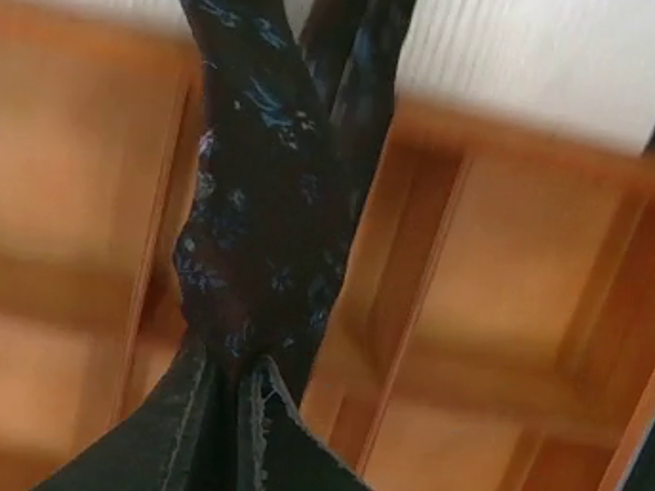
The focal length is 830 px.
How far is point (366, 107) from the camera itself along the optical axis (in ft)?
0.781

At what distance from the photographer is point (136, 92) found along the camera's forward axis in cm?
27.0

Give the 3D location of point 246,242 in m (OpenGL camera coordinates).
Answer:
(-0.015, 0.000, -0.154)

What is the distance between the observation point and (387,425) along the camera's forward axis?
0.325m

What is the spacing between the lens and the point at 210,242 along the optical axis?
0.151 metres

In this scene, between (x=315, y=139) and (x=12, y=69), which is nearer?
(x=315, y=139)

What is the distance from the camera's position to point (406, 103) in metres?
0.259

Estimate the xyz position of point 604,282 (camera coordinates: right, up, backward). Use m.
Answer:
(0.100, -0.014, -0.309)

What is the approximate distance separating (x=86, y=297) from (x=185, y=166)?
0.056 m

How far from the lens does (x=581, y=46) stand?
0.282 meters

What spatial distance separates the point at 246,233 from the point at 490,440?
0.211m

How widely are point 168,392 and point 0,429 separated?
22.3cm

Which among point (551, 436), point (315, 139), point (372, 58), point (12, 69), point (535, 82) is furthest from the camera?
point (551, 436)

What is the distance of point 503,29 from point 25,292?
0.592ft

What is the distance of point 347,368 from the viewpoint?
0.283 m

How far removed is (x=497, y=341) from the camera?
1.038 ft

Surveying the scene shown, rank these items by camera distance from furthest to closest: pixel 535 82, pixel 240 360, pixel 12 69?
pixel 535 82
pixel 12 69
pixel 240 360

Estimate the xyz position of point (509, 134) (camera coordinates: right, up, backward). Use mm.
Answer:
(55, 34, -258)

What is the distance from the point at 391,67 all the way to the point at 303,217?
10.1 cm

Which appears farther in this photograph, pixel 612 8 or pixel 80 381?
pixel 80 381

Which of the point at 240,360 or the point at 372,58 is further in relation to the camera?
the point at 372,58

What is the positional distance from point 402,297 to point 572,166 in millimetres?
67

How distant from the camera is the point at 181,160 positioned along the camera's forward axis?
0.898ft
